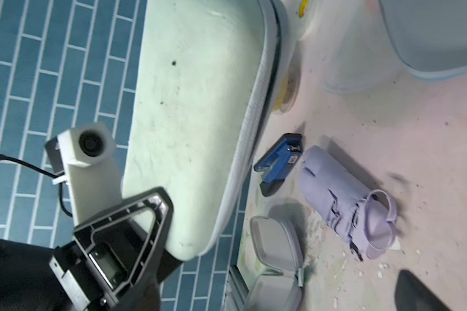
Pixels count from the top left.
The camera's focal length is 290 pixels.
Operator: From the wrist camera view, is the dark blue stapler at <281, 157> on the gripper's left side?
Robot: nope
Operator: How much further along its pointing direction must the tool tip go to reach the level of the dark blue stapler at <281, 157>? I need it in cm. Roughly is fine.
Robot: 37
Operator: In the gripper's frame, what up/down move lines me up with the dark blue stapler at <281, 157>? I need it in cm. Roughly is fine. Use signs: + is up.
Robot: -20
